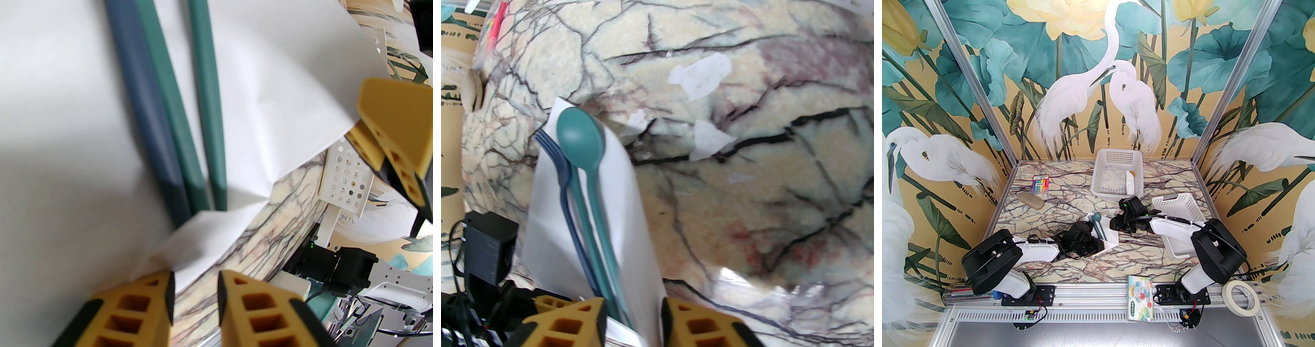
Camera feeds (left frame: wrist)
Tell me the distance from the viewpoint to the white paper napkin at <68, 142>. It's about 4.9 cm away.
Give an estimate of the distance between the dark blue fork at <142, 101> and the white paper napkin at <68, 142>. Roughly 2.2 cm.
Which is at less depth: the point at <315, 282> or the dark blue fork at <142, 101>? The dark blue fork at <142, 101>, it seems.
How far into the scene is the point at <27, 256>, counting from the camera? The depth is 4.5 cm.
As seen in the photo, which lies farther from the camera: the point at <239, 81> or the point at <339, 275>? The point at <339, 275> is deeper.
Can you tell how far the point at <257, 129> is from the camera? I'd say 10.5 cm.
Length of the straight line joining the point at <339, 275> and the point at <239, 81>? Somewhere around 35.5 cm.
